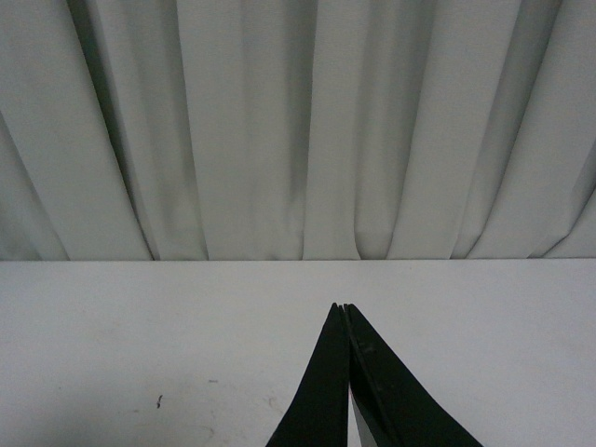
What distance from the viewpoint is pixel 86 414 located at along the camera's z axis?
0.35 m

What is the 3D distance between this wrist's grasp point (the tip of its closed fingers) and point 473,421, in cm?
33.5

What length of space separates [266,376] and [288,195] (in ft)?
0.74

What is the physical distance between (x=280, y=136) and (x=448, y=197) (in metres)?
0.23

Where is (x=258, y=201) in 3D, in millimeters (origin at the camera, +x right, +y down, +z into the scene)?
(-53, -35, 494)

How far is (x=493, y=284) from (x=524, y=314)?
0.06m

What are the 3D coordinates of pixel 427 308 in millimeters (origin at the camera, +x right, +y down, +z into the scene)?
(167, 104, 478)

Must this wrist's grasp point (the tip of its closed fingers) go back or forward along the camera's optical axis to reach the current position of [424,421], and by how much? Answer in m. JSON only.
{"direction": "back", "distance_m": 0.040}

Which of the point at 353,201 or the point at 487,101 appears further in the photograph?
the point at 353,201

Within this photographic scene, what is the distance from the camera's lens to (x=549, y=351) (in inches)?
16.50

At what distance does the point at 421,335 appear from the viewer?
44.0 cm

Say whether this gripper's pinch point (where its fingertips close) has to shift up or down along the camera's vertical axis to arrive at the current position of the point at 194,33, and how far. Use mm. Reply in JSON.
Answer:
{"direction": "up", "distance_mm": 215}

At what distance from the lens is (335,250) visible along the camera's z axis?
54.8 centimetres

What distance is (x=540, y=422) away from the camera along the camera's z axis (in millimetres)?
347

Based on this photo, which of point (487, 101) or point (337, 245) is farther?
point (337, 245)

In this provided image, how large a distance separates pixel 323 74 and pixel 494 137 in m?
0.22

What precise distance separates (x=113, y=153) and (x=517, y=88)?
486mm

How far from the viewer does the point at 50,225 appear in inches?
20.67

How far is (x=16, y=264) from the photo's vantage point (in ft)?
1.84

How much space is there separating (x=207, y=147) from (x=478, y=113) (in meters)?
0.31

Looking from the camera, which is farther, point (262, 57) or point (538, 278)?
point (538, 278)

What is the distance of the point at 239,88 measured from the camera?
0.40m

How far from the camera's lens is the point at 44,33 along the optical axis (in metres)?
0.37

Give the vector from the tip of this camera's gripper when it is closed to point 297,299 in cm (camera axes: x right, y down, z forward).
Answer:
(-0.9, 7.2, 39.4)

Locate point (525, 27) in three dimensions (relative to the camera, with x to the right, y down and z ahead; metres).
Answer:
(0.238, -0.210, 0.384)
